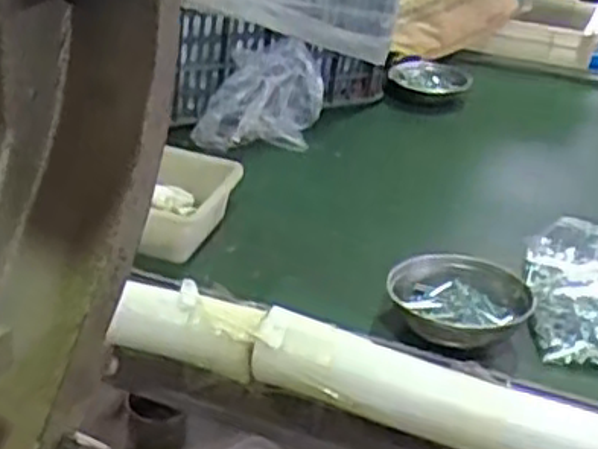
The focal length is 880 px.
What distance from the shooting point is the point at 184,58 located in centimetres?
134.8

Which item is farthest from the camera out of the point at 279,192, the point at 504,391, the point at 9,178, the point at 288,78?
the point at 288,78

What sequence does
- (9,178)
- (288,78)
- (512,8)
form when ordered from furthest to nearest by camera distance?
(512,8), (288,78), (9,178)

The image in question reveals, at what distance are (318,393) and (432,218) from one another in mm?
596

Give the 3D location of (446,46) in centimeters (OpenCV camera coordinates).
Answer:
(31.2, -37.7, 188.1)

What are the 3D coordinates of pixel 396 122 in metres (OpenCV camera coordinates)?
(0.169, -0.177, 1.539)

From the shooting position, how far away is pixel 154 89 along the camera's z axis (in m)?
0.257

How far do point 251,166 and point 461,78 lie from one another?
0.692 meters

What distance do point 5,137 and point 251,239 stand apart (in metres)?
0.880

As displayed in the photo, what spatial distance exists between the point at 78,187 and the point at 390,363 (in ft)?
2.179

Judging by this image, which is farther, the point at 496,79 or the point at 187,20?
the point at 496,79

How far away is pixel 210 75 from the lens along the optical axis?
139.8 centimetres

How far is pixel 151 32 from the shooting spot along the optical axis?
25.0 centimetres

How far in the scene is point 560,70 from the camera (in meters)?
2.013

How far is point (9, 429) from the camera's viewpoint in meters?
0.258

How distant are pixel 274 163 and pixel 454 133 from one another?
438 mm

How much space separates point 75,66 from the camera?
261 millimetres

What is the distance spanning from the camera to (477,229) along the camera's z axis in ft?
4.696

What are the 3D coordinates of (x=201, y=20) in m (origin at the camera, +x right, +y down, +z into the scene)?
(-0.145, -0.303, 1.304)

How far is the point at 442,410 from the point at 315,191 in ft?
1.655

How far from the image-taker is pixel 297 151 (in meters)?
1.389

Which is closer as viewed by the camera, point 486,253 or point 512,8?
point 486,253

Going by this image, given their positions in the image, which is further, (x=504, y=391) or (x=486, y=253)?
(x=486, y=253)
